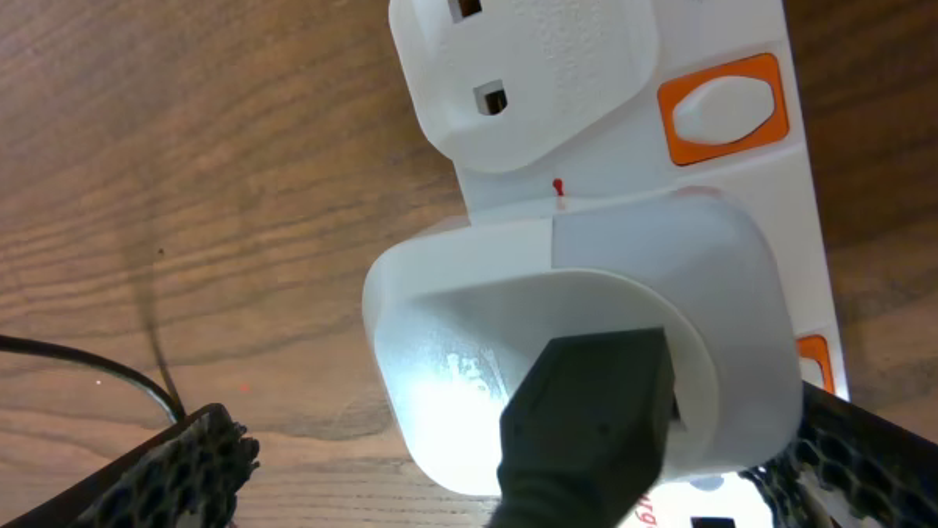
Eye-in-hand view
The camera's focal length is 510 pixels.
To get the orange-framed switch at 726,110 straight ahead of the gripper, up or down in its camera view? Reply in plain English.
That's a move up.
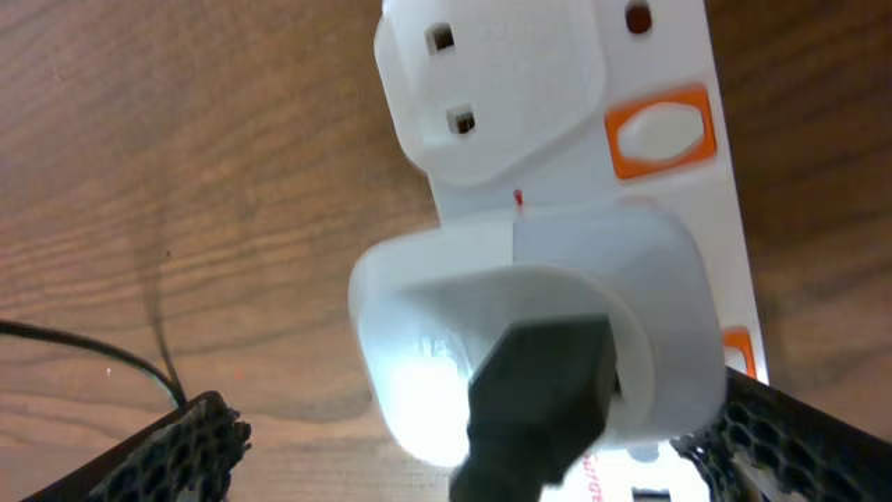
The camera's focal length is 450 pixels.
To get the orange-red switch at 662,134 straight ahead of the gripper, up or down in its camera view? Reply in plain English.
That's a move up.
